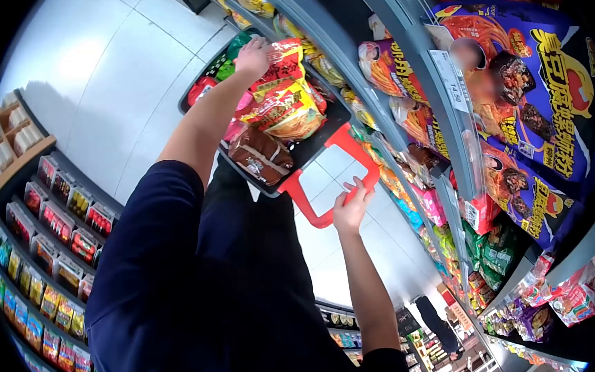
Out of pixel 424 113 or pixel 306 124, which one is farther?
pixel 306 124

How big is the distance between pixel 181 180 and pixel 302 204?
1.363 feet

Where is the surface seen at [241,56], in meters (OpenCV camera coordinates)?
(-0.141, -0.321, 0.443)

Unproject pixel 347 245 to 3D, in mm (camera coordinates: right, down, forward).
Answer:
(111, 133, 452)

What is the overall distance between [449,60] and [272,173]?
1.858ft

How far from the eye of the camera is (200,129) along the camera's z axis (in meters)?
0.254

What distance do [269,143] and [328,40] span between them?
344 mm

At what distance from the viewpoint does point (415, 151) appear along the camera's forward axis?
57.7 cm

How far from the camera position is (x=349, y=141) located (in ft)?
1.903

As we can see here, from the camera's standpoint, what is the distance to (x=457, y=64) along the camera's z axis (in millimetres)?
168

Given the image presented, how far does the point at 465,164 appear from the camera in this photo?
0.309 m

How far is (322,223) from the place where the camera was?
535mm

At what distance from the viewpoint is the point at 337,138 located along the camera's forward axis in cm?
62.6

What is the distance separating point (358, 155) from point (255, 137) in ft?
0.967

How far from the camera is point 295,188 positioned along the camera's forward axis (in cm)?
64.7

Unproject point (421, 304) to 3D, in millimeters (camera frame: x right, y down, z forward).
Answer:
(2478, 2365, 3256)

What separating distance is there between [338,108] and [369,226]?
151.4cm

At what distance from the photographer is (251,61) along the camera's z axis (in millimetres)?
429

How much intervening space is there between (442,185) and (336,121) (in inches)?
15.29
